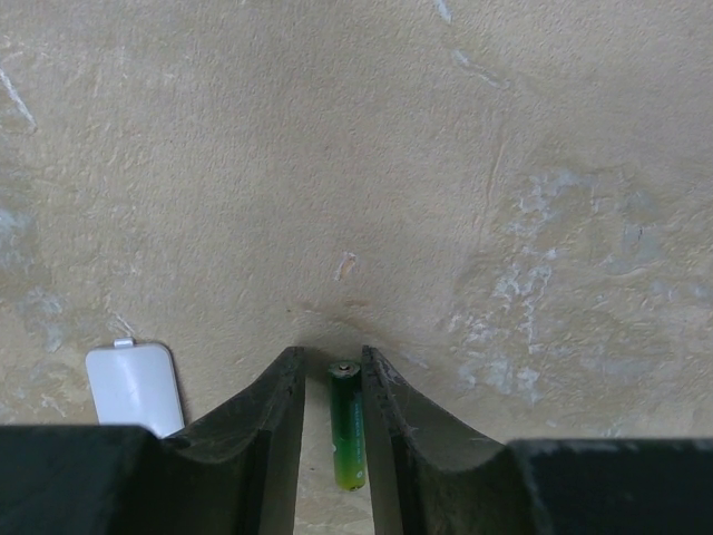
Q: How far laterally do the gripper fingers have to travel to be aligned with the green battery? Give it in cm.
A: Right: 0.5 cm
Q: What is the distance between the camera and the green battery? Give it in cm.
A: 15.1 cm
